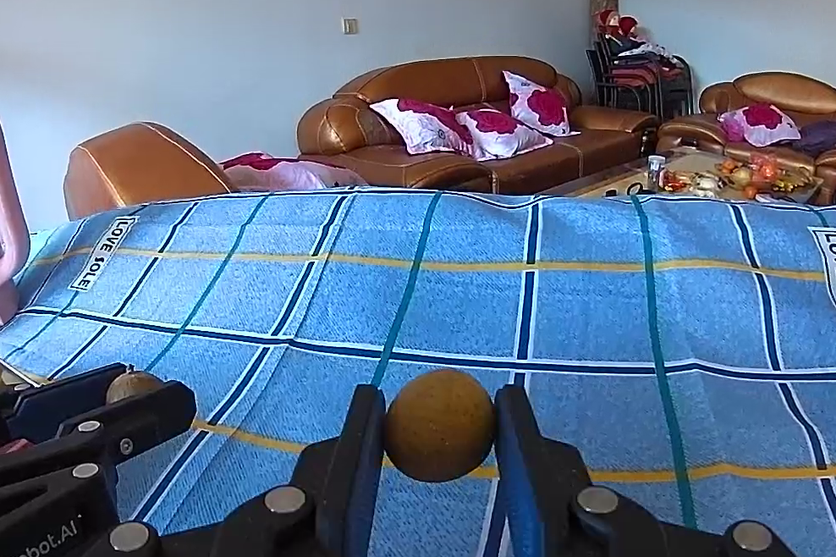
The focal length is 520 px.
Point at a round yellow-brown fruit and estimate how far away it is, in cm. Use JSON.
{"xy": [440, 427], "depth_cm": 10.9}
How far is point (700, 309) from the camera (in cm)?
29.0
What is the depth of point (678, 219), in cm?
33.4
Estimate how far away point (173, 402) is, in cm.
15.3
